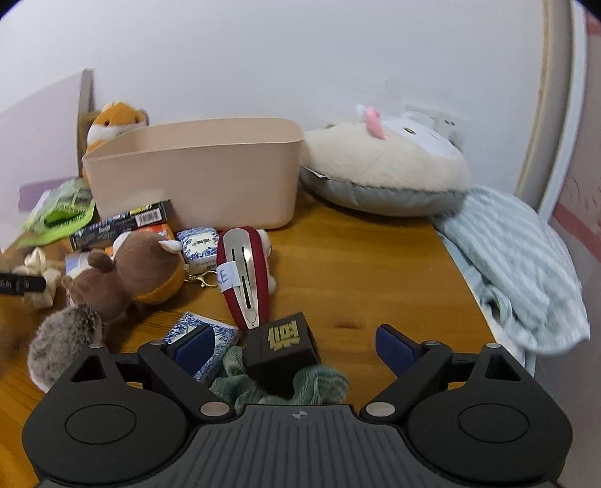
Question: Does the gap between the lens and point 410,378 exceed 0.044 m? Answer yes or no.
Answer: yes

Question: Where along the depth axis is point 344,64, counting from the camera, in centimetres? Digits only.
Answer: 48.3

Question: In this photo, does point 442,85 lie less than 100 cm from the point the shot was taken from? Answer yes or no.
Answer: yes

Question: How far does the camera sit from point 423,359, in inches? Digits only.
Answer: 3.1

